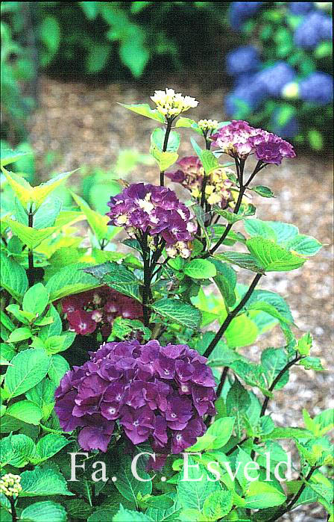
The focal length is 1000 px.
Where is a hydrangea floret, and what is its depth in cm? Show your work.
Location: (139, 396)
Endpoints: (57, 400), (213, 391)
Span in pixels = √((213 − 57)² + (400 − 391)²) = 156 px
Real span ≈ 15.4 cm
Distance from the camera = focal length × real span / span in pixels = 1000 × 15.4 / 156 = 98.7 cm
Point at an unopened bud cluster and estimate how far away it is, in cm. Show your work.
Location: (172, 102)
Endpoints: (150, 98), (197, 105)
Span in pixels = √((197 − 150)² + (105 − 98)²) = 48 px
Real span ≈ 5.0 cm
Distance from the camera = focal length × real span / span in pixels = 1000 × 5.0 / 48 = 104.2 cm
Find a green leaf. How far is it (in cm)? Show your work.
Location: (273, 255)
Endpoints: (246, 243), (298, 267)
Span in pixels = √((298 − 246)² + (267 − 243)²) = 57 px
Real span ≈ 6.3 cm
Distance from the camera = focal length × real span / span in pixels = 1000 × 6.3 / 57 = 110.5 cm
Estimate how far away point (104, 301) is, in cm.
122.4
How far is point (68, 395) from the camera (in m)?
0.995
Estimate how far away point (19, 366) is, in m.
1.058
